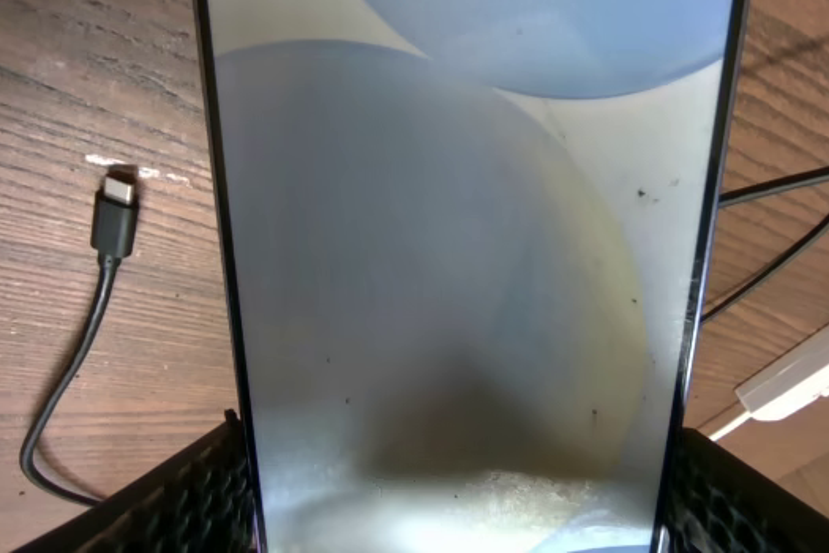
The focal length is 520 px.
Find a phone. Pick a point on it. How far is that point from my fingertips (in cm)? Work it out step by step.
Where the fingertips would meet: pixel (462, 451), depth ~ 9.5 cm
Phone: pixel (471, 128), depth ~ 7.0 cm
Forward = object depth - fingertip depth = 7.0 - 9.5 = -2.5 cm
Right of the fingertips ~ 0.2 cm
Down from the fingertips ~ -5.3 cm
Total distance = sqrt(forward**2 + right**2 + down**2) = sqrt((-2.5)**2 + 0.2**2 + (-5.3)**2) = 5.9 cm
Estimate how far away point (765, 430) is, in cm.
53.1
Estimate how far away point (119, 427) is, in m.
0.248
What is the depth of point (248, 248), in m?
0.077
